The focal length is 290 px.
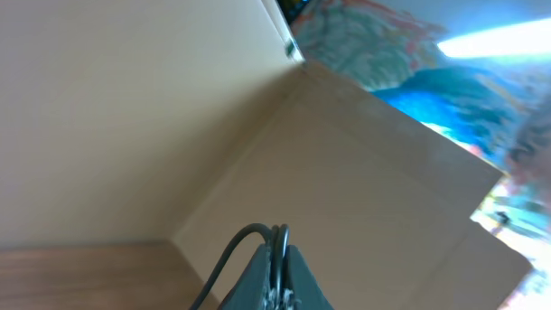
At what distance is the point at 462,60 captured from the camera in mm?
2497

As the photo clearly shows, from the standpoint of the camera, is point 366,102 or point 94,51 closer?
point 94,51

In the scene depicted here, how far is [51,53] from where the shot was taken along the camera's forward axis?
459 millimetres

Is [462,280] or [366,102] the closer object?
[462,280]

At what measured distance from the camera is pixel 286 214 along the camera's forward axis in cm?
91.5

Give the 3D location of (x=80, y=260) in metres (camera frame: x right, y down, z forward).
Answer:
(-0.458, 0.249, 0.690)

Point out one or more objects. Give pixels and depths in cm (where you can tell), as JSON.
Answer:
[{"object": "cardboard wall", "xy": [126, 109], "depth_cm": 61.3}, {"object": "cords", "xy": [279, 238]}]

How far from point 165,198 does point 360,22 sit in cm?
299.7

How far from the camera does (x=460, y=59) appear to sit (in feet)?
8.264

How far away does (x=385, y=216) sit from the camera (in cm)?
81.0

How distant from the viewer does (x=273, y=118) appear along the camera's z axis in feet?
3.356

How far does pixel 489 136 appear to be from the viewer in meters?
2.188

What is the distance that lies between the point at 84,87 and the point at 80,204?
0.961 feet

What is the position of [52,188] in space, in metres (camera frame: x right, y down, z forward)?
(-0.453, 0.068, 0.597)

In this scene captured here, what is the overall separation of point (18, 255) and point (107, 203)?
7.37 inches

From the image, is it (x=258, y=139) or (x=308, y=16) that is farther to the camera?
(x=308, y=16)

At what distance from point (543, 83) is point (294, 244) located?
2.450m

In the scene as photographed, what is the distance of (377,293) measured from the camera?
0.769 m
